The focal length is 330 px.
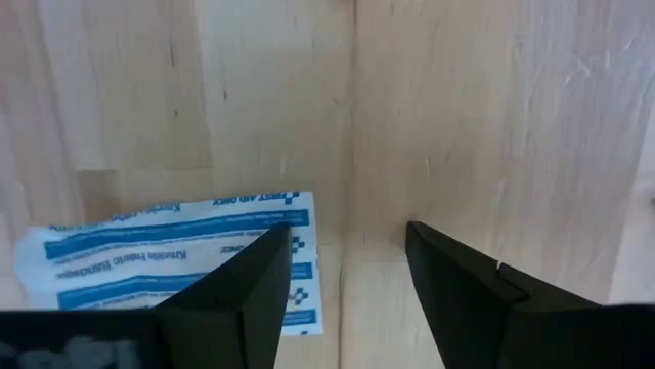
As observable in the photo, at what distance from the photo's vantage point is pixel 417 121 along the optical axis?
0.329ft

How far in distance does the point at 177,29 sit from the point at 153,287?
8.3 cm

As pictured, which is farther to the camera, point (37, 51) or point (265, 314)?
point (37, 51)

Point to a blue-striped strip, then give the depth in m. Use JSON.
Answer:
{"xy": [175, 260], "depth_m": 0.111}

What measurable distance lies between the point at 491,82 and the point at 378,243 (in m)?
0.060

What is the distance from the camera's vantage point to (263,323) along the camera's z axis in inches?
2.86

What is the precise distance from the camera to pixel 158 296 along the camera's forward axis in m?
0.113

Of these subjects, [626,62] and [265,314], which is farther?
[626,62]

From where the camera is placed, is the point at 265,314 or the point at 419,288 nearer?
the point at 265,314

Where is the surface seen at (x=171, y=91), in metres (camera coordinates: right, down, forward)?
(-0.046, -0.028, 0.099)

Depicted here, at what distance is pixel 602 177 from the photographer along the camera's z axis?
10.4 cm

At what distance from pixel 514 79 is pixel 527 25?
0.015m

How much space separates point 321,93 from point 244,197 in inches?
1.58

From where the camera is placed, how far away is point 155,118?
0.332 feet

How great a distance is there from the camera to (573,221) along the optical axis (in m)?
0.109

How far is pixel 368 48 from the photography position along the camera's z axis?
95 millimetres

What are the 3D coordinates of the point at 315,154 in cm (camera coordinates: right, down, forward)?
(-0.3, -0.9, 10.3)

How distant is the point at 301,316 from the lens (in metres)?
0.117
